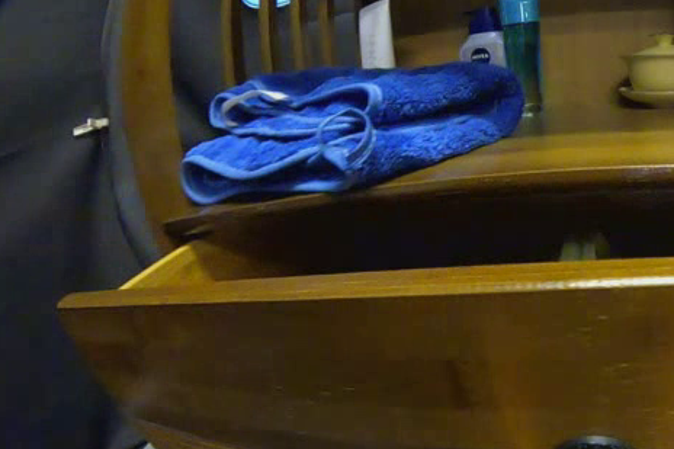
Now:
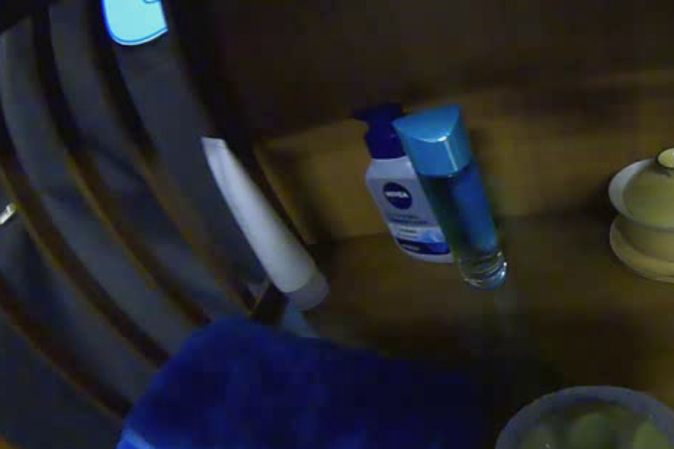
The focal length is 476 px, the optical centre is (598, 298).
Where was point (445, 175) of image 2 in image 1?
[521, 23]
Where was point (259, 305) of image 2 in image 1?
hidden
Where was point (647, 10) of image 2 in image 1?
out of view
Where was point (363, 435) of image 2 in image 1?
[449, 71]
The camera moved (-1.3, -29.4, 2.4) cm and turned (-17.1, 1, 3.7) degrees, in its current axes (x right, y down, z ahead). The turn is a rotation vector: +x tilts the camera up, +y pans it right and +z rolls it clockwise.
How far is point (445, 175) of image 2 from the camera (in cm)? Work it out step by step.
Match in image 1: (521, 23)
Lens distortion: too large to triangulate
Estimated depth ≈ 23.4 cm
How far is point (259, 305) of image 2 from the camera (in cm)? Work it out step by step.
Match in image 1: hidden, so can't triangulate
Estimated depth ≈ 29.4 cm
